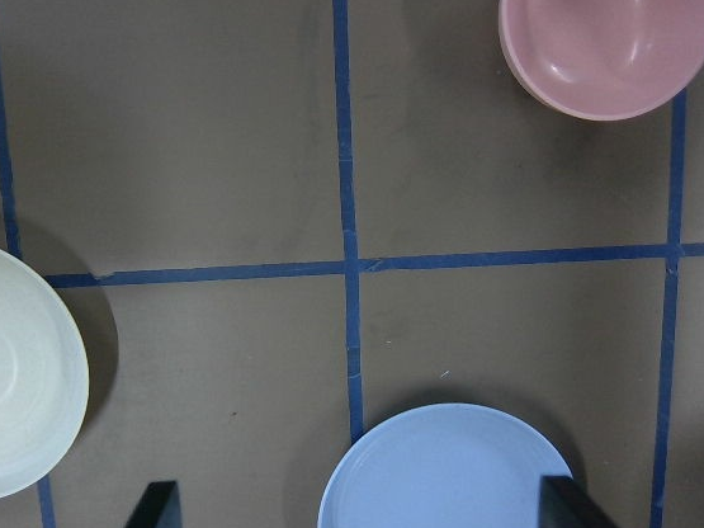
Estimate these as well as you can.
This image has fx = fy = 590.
[INFO] the pink plate seen at (604, 47) horizontal offset from tool tip: Right 188 mm.
[INFO] the blue plate seen at (429, 500) left-right offset relative to the gripper: Right 79 mm.
[INFO] Up or down in image to aim the jaws at the blue plate seen at (429, 500): Down.
[INFO] TCP advance needed to reach the pink plate seen at (604, 47): 267 mm.
